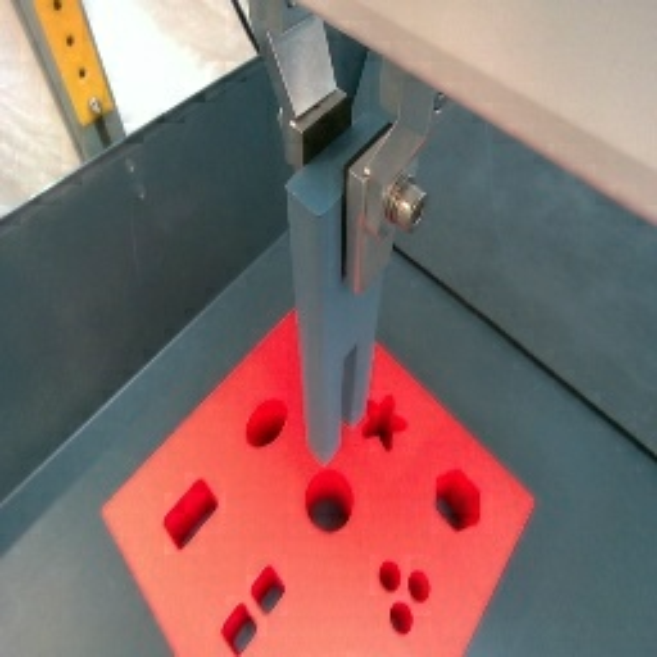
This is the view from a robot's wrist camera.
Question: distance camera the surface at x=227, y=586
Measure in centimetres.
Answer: 26.8 cm

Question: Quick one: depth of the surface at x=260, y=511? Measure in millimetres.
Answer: 290 mm

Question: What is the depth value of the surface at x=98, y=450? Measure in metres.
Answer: 0.362 m

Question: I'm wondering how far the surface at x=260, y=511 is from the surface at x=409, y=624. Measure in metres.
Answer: 0.116 m

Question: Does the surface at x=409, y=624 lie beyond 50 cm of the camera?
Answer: No

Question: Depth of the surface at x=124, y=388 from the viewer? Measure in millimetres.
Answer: 392 mm

